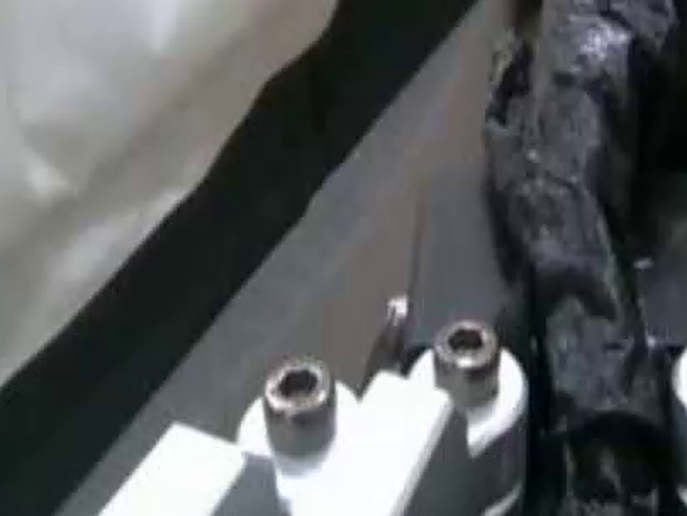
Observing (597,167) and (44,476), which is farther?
(44,476)

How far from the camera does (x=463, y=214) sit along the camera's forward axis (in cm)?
12.4

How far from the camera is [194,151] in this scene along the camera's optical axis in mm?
406

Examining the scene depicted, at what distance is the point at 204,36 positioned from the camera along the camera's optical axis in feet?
1.222

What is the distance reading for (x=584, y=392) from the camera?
0.312ft

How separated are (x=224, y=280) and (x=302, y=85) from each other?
0.104 meters

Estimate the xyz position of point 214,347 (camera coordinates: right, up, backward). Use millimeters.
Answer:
(-69, -36, -491)

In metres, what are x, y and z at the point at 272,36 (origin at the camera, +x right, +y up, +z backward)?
(-0.035, 0.087, -0.437)

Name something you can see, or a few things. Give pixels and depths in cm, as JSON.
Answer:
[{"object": "black bag", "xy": [589, 336], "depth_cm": 9.8}]

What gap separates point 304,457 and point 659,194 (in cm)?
6.5

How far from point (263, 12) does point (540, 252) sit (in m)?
0.322

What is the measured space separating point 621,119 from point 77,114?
10.21 inches

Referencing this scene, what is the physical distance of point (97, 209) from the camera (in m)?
0.360

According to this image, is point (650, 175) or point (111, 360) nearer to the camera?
point (650, 175)

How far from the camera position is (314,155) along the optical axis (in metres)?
0.564

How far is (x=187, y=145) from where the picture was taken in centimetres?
39.9

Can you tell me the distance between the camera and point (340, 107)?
578 mm

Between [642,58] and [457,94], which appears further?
[457,94]
